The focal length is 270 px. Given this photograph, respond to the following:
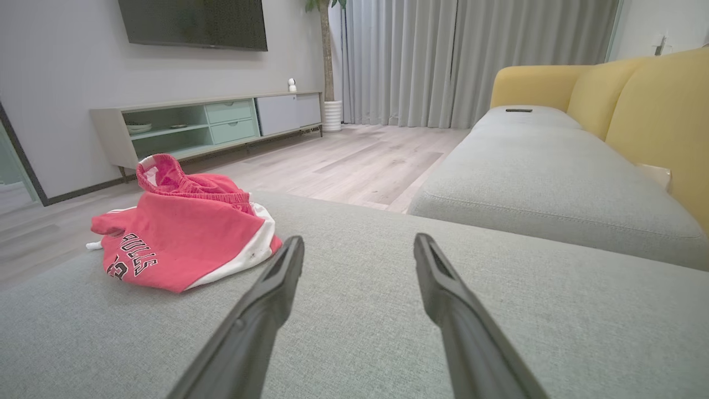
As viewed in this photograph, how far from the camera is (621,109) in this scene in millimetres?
1095

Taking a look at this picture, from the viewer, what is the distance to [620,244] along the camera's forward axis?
47.8cm

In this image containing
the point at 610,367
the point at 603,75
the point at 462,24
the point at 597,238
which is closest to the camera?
the point at 610,367

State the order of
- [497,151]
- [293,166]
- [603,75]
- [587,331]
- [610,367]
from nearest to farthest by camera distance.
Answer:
[610,367] → [587,331] → [497,151] → [603,75] → [293,166]

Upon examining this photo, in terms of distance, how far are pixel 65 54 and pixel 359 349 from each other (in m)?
2.407

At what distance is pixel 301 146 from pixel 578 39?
3.066 meters

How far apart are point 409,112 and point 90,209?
3.528 metres

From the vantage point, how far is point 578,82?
202.3cm

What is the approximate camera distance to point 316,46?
11.202 ft

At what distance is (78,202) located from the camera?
1.623 m

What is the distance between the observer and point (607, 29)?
2541 mm

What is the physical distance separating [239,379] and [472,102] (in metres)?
3.956

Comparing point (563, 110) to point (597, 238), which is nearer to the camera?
point (597, 238)

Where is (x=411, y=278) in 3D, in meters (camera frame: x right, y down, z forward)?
(0.060, 0.060, 0.287)

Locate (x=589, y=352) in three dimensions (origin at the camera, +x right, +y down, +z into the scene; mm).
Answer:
(180, 100, 201)

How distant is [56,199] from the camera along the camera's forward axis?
1.631m

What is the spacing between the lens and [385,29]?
11.492 feet

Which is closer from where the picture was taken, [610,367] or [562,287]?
[610,367]

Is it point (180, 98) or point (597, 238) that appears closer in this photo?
point (597, 238)

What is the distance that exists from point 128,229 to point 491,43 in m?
3.873

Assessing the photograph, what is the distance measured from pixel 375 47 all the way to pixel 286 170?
2.679 m

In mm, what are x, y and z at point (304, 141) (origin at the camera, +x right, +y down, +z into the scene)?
(-564, -912, 3080)

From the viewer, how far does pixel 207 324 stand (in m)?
0.251
